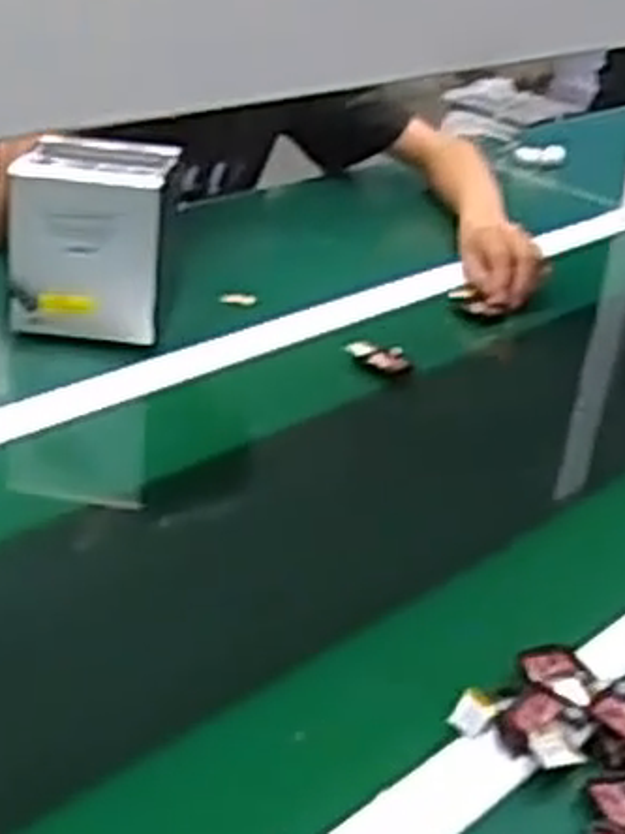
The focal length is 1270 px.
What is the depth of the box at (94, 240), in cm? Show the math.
Endpoints: (92, 138), (92, 341)
Real size ≈ 17.3 cm
Size in pixels = 341 − 138 = 203 px
Depth = focal length × real size ÷ size in pixels = 1270 × 17.3 ÷ 203 = 108.2 cm
